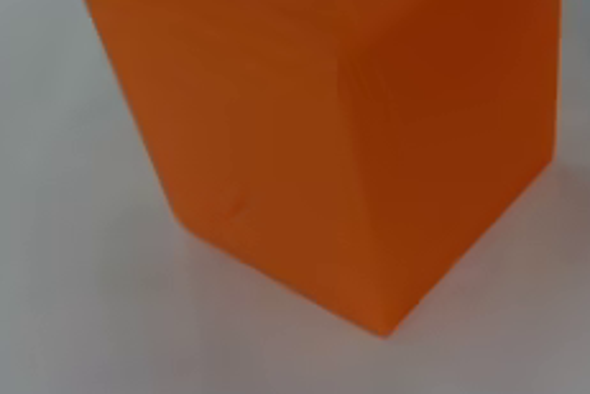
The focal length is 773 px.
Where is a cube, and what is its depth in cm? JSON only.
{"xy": [345, 116], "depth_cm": 20.1}
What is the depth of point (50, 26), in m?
0.457
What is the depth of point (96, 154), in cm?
35.6
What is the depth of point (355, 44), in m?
0.194
